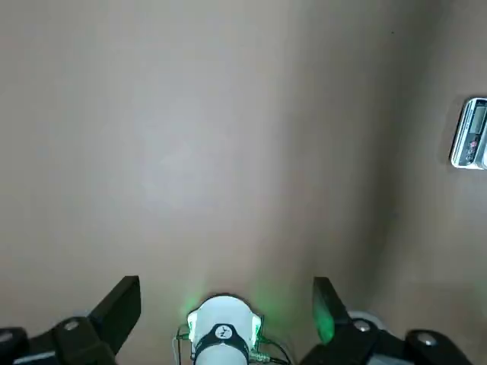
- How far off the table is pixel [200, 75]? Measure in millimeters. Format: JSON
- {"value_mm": 0}
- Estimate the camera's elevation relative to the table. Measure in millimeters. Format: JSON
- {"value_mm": 640}
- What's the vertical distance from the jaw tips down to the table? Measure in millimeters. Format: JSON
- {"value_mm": 505}
